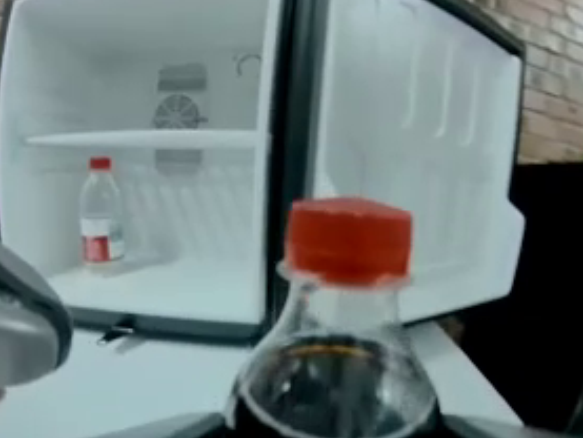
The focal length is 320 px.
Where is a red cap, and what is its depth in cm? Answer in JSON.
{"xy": [342, 243], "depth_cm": 8.1}
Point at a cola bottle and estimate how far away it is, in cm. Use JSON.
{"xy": [333, 411], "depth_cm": 8.4}
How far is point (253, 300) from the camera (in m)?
0.370
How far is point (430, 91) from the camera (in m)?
0.352
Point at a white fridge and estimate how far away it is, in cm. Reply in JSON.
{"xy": [238, 81], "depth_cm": 47.9}
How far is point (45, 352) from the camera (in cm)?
7.6
